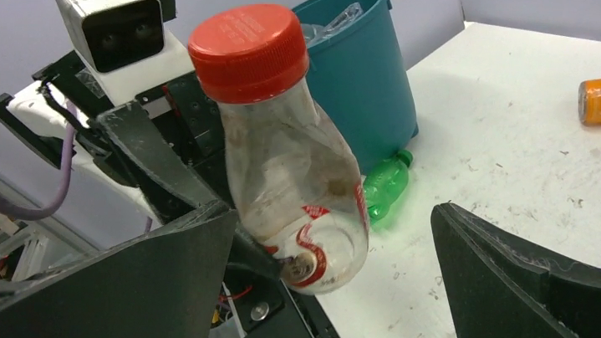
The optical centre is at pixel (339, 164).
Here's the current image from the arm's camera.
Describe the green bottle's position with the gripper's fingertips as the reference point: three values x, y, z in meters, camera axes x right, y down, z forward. (0.079, 0.006, 0.429)
